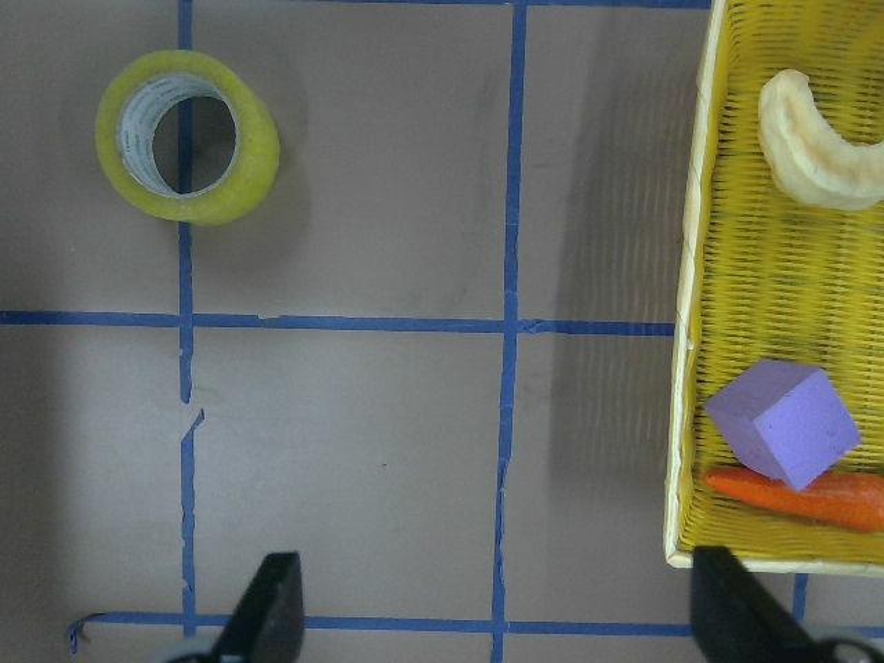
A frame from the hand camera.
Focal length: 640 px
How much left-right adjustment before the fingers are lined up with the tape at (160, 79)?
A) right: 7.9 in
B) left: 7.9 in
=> B
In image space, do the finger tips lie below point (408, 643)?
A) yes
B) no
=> B
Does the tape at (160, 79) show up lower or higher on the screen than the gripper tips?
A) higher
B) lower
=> A
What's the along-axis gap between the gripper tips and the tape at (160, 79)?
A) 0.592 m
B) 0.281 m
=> B
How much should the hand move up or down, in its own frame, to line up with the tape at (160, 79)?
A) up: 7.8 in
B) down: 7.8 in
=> A
